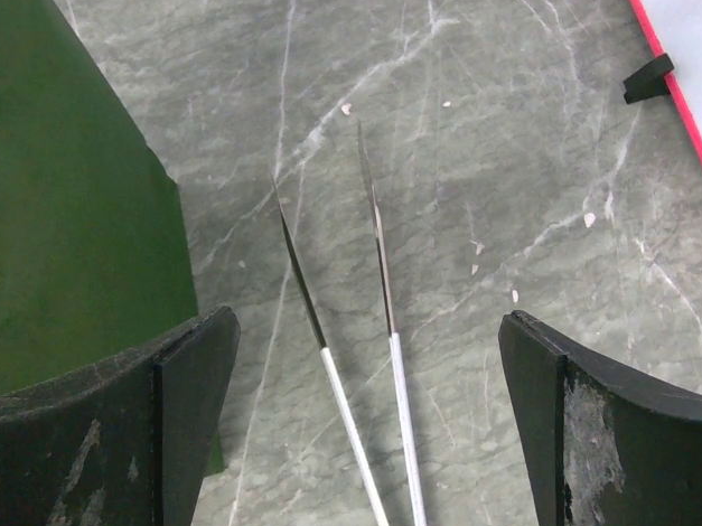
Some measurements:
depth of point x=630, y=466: 68 millimetres
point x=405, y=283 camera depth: 326 millimetres
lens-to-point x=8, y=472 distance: 65 millimetres
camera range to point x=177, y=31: 419 millimetres
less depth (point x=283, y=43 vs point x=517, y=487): point x=517, y=487
